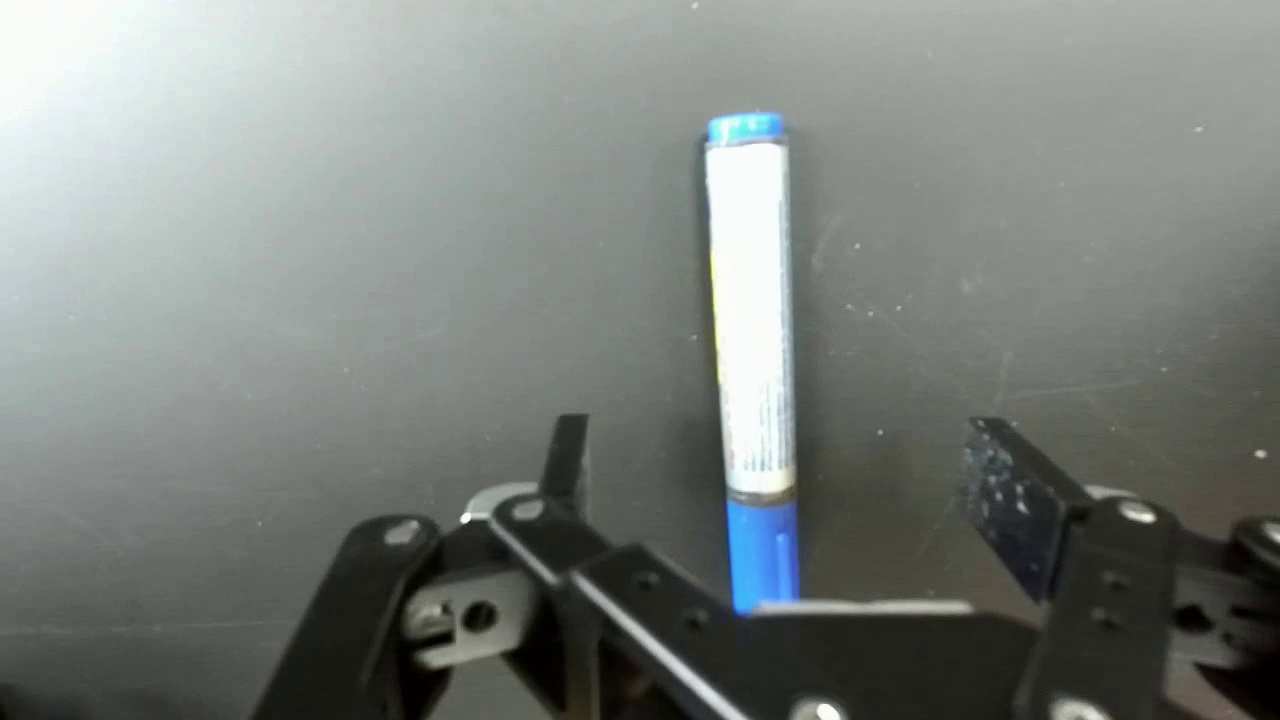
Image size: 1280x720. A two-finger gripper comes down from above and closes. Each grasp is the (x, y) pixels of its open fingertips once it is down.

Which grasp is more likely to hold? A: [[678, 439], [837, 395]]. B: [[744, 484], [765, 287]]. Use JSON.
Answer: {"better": "A", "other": "too_narrow"}

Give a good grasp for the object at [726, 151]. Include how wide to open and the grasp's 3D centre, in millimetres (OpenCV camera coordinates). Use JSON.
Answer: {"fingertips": [[675, 375], [832, 365]], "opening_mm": 40, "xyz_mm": [28, 2, 189]}

